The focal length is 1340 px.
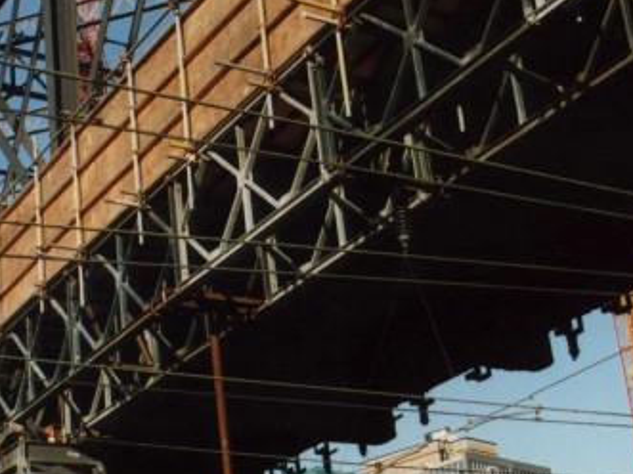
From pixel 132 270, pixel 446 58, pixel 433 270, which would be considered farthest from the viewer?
pixel 132 270

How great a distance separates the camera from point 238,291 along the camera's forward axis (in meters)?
15.3

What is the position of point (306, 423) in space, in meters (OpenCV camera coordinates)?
(-0.13, 2.47, 17.73)

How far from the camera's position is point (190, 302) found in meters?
14.4

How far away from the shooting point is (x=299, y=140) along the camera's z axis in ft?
46.1

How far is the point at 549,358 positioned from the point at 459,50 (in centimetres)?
457

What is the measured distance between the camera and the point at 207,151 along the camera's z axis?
14180 mm

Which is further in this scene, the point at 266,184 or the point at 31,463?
the point at 31,463

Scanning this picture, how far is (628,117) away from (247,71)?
167 inches

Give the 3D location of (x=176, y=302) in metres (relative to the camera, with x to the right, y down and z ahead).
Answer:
(-1.52, 0.72, 14.50)

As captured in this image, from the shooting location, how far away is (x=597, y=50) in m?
10.3

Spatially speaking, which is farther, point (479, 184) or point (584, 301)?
point (584, 301)

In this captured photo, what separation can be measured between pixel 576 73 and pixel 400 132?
5.06ft

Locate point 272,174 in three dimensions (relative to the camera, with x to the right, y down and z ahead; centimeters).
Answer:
(-47, -66, 1421)

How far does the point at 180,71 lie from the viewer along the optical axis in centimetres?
1540

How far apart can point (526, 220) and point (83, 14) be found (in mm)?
44571

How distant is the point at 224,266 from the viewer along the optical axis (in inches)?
549

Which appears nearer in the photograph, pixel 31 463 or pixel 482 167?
pixel 482 167

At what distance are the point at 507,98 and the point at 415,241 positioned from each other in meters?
1.89

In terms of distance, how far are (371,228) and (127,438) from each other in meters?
6.40

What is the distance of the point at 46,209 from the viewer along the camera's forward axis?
18.5m

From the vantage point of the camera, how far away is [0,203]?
21.4 meters

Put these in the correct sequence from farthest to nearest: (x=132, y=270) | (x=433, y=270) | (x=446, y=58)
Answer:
(x=132, y=270)
(x=433, y=270)
(x=446, y=58)
